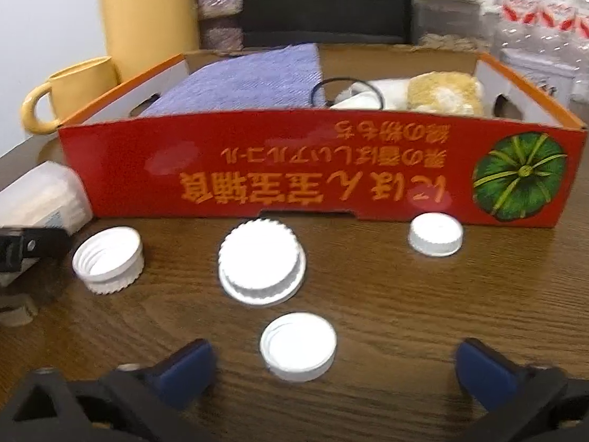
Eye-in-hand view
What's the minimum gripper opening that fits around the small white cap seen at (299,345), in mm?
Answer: 31 mm.
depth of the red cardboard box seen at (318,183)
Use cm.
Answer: 21.7 cm.
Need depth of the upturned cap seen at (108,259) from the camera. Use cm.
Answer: 18.3 cm.
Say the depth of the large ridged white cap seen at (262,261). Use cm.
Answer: 17.5 cm.
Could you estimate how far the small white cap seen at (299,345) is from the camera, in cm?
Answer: 15.2 cm.
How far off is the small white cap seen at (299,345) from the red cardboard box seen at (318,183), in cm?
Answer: 9.9 cm.
